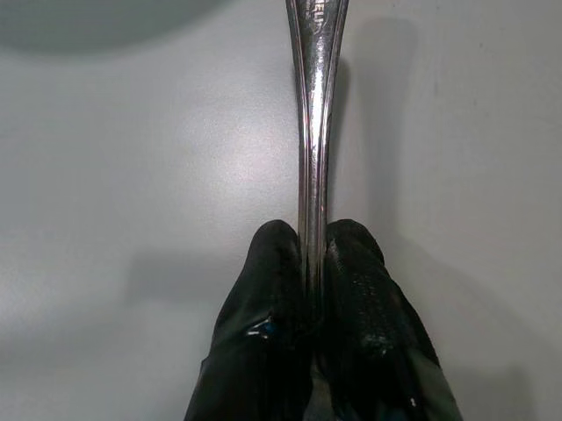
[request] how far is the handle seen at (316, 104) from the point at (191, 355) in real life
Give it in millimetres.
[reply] 76
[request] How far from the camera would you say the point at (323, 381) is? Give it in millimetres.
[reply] 76
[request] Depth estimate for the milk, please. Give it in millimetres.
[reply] no milk in this image
